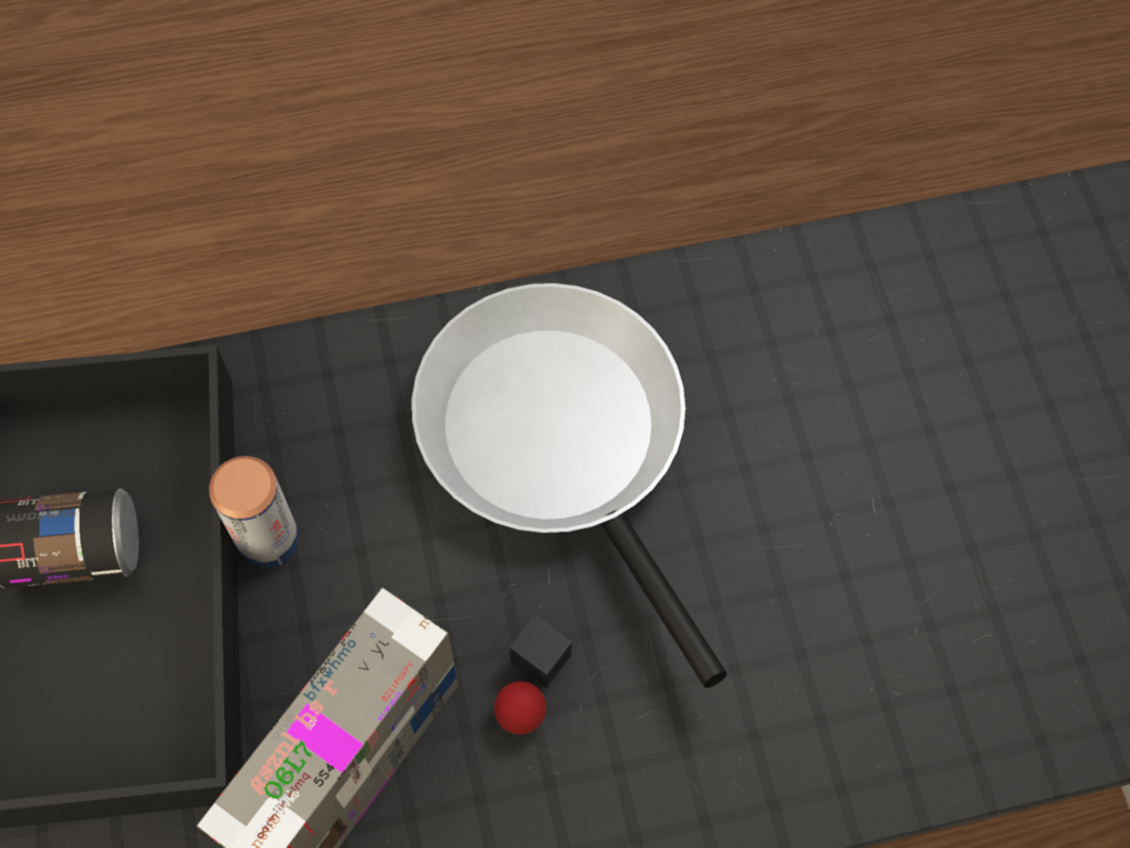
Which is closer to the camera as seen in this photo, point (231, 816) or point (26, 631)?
point (231, 816)

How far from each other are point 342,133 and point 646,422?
1.153m

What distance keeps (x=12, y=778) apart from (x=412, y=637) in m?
0.377

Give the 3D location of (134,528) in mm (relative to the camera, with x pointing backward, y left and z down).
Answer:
(-1293, 370, 89)

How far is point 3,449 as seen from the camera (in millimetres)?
1342

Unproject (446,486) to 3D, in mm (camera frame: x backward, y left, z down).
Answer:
(-1290, 101, 54)

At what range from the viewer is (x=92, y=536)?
123.6 centimetres

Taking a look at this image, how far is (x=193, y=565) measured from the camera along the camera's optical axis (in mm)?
1302

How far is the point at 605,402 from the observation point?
4.494ft

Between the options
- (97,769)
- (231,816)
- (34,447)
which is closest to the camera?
(231,816)

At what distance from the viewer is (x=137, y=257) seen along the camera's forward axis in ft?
7.358

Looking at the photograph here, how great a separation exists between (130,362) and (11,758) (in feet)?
1.128

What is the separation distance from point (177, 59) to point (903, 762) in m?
1.684

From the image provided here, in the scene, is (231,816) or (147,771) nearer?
(231,816)

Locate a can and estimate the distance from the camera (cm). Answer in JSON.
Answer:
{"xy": [67, 538], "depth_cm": 123.4}

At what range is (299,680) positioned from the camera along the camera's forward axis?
126.6cm

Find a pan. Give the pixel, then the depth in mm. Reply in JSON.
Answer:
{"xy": [558, 424], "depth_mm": 1360}

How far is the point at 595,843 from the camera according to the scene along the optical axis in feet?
3.992

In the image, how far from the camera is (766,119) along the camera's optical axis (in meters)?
2.363
